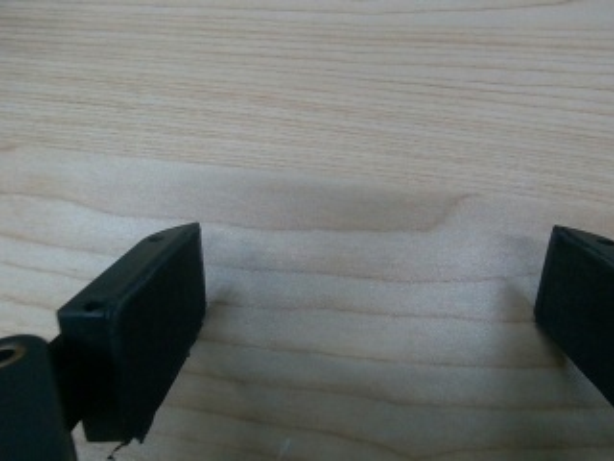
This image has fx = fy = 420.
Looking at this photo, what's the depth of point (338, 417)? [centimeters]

9.0 cm

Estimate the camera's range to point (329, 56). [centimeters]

14.1 cm

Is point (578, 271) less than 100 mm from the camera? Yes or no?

yes

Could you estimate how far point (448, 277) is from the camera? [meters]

0.102 m

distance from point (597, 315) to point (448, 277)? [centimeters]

3.6 cm

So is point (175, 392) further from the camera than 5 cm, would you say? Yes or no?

yes

